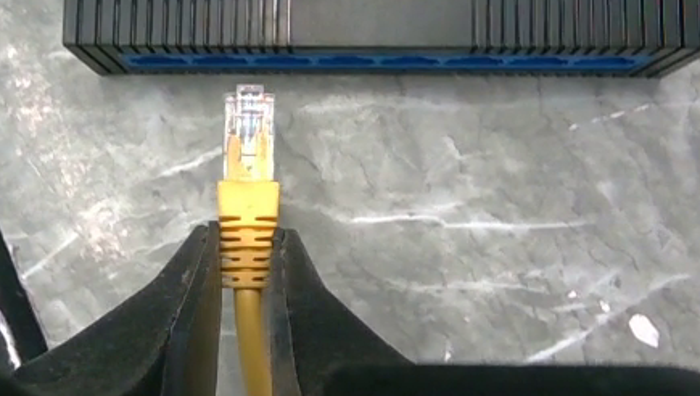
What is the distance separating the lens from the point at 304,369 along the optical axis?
3.01 inches

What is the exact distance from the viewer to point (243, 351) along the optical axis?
0.475 feet

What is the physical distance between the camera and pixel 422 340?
0.569ft

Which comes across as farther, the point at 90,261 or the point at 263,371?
the point at 90,261

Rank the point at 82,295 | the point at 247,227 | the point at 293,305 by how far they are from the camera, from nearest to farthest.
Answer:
the point at 293,305, the point at 247,227, the point at 82,295

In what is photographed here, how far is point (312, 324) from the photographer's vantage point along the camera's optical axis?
92 mm

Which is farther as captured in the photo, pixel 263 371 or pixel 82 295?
pixel 82 295

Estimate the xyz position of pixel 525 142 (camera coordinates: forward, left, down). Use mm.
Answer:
(176, -42, -14)

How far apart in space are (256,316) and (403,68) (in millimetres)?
67

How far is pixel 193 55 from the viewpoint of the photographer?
0.509 feet

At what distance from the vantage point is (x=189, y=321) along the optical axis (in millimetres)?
93

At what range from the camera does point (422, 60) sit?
0.16 meters

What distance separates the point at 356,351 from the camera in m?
0.08

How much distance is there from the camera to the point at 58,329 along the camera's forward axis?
170 millimetres

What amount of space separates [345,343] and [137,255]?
10.0 cm

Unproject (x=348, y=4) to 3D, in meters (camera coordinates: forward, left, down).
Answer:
(0.148, 0.001, -0.042)

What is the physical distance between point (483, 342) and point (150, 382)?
0.385ft

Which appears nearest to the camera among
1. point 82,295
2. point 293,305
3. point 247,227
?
point 293,305

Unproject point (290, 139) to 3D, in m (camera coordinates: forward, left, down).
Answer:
(0.174, 0.015, -0.015)

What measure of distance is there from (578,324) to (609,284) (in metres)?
0.01

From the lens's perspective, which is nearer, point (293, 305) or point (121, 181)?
point (293, 305)

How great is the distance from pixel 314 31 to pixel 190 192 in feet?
0.17

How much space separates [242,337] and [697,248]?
111mm
